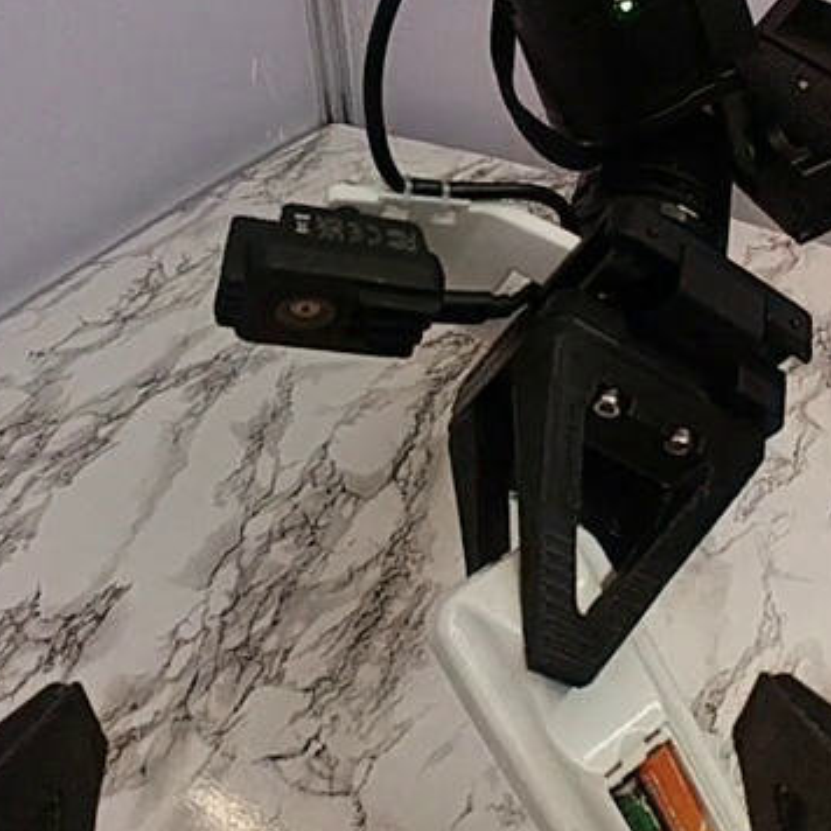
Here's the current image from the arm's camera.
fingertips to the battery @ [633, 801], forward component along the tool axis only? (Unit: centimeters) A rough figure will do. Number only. 3
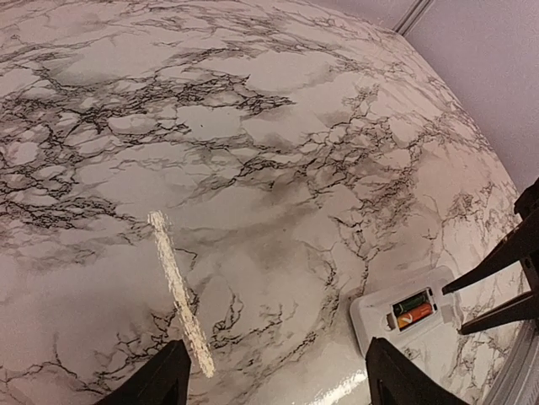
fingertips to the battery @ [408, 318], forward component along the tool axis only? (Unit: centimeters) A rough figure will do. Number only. 8
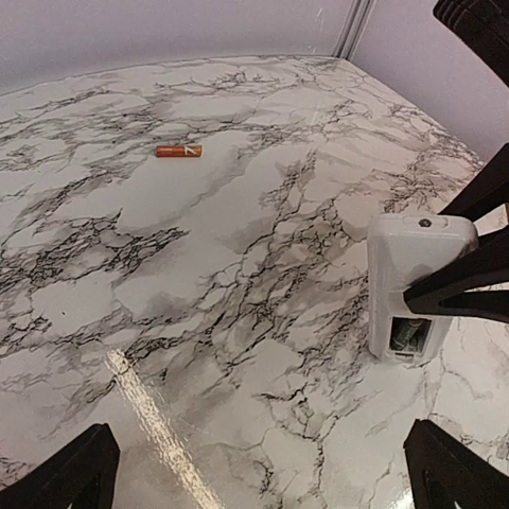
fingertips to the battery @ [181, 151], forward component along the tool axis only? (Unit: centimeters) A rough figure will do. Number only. 27
